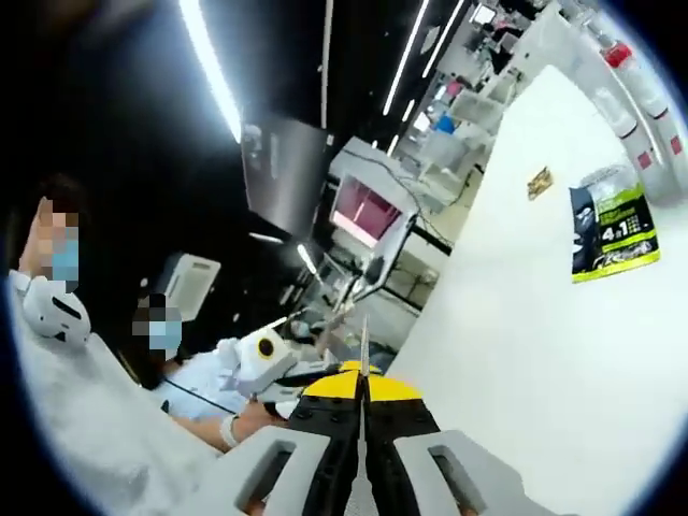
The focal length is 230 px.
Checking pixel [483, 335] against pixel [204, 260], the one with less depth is pixel [483, 335].
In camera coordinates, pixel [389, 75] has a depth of 3.6m.
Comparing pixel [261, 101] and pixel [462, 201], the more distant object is pixel [462, 201].
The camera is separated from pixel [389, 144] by 4.9m.
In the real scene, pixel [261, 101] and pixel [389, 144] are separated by 3.7m, point to point.
